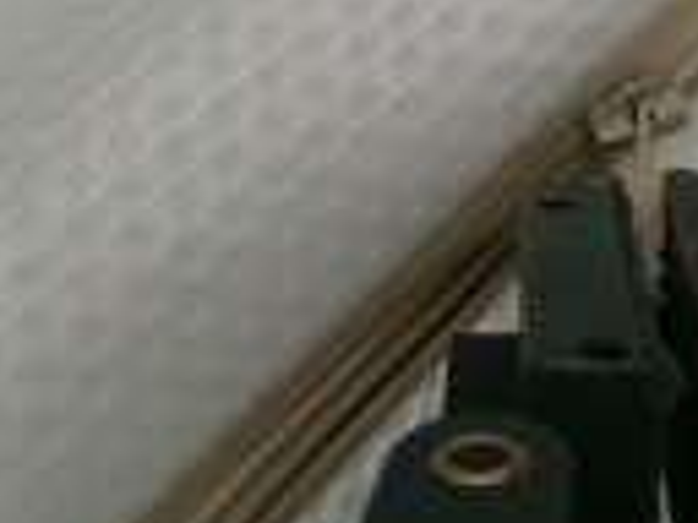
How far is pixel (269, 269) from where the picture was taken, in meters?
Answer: Roughly 0.107 m.
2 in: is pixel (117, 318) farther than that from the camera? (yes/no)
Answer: Yes
